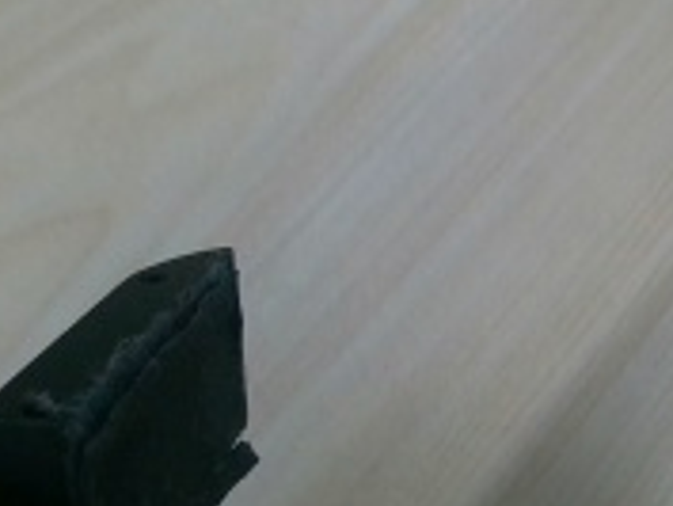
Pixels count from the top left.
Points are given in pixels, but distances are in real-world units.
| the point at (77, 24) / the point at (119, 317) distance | 113 millimetres |
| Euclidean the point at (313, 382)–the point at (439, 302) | 26 millimetres |
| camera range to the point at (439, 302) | 147 millimetres |
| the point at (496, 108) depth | 163 millimetres |
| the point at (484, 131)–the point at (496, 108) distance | 6 millimetres |
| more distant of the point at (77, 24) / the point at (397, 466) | the point at (77, 24) |
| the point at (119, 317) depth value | 79 millimetres |
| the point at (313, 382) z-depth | 143 millimetres |
